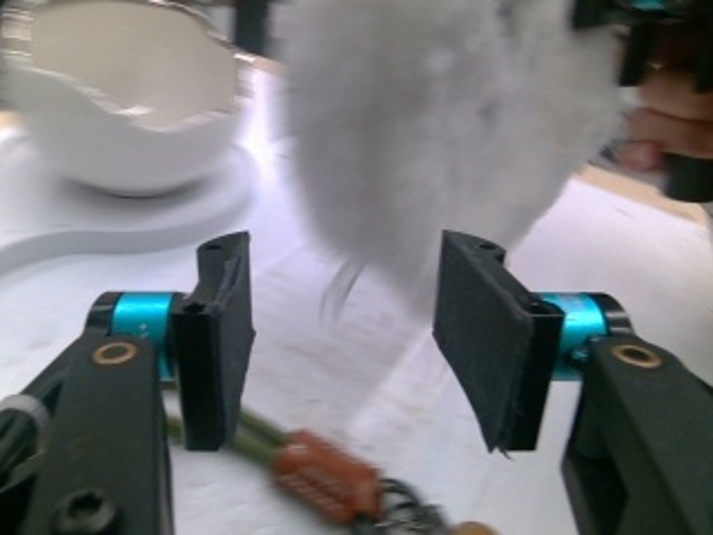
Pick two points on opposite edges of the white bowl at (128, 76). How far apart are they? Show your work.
True size ≈ 12.4 cm
Edge pixels: (10, 98), (248, 98)
Apparent size = 248 - 10 = 238 px
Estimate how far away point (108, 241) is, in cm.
26.5
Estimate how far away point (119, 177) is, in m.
0.262
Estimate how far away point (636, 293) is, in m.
0.315
